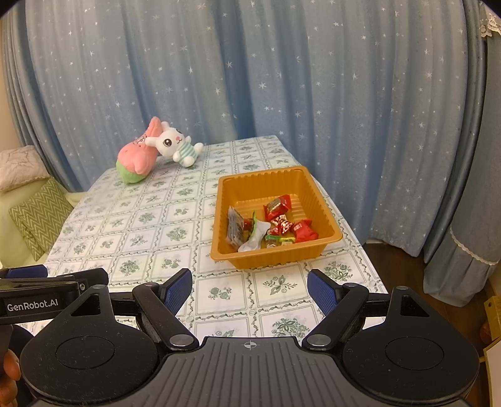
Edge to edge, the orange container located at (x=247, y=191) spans 21.4 cm.
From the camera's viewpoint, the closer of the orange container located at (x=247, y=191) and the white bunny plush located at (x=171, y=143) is the orange container.
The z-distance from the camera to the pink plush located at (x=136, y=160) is 69.3 cm.
